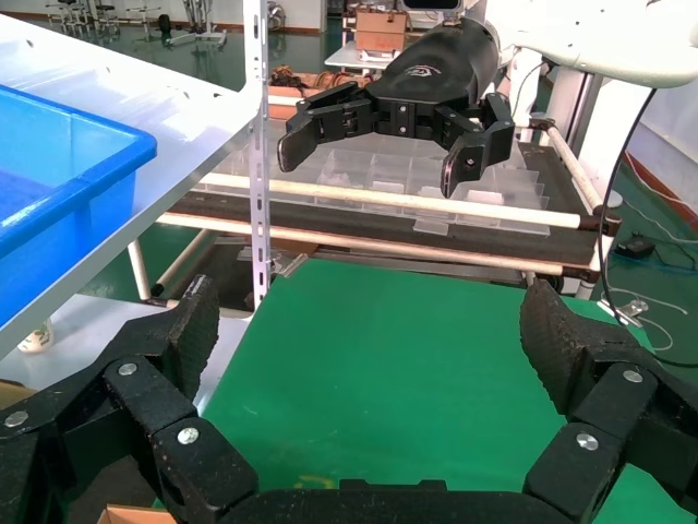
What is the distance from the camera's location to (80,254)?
0.33 m

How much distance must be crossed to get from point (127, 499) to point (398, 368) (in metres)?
0.37

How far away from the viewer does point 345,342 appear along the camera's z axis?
0.69m

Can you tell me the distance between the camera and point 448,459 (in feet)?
1.78

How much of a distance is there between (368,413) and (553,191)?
0.82 metres

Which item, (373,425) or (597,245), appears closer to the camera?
(373,425)

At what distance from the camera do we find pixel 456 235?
1.05m

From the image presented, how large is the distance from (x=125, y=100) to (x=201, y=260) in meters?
1.25

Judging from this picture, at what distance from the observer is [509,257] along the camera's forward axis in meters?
1.02

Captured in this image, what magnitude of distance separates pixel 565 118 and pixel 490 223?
42.27 inches

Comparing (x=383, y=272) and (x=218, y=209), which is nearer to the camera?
(x=383, y=272)

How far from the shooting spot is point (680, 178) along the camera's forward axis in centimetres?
310.8

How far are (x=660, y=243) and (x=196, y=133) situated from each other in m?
2.97

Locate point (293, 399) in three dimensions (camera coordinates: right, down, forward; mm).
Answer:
(-70, 174, 600)

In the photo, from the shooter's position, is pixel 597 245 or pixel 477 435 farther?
pixel 597 245

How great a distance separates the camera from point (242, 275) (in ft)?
5.55

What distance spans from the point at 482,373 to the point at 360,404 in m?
0.18

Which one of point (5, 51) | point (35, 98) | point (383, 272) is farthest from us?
point (383, 272)

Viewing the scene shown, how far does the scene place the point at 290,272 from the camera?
0.82 metres

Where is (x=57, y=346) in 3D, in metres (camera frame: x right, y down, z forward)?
(-0.509, 0.148, 0.818)

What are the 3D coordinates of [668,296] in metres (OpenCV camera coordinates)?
(1.593, 0.172, 2.355)

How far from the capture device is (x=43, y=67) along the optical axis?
519 mm

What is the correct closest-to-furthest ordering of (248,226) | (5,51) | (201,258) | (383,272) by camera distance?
(5,51)
(383,272)
(248,226)
(201,258)
